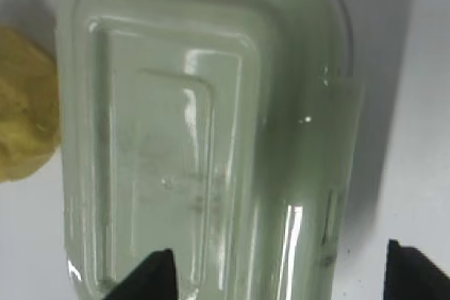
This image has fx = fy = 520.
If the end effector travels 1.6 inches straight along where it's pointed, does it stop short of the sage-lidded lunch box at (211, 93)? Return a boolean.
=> True
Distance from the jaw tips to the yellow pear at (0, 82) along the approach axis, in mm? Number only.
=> 121
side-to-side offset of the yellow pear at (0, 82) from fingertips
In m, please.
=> left 0.115
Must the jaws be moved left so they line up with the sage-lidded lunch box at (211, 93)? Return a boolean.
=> True
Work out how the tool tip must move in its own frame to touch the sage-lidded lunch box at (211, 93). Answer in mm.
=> left 20, up 31, forward 53
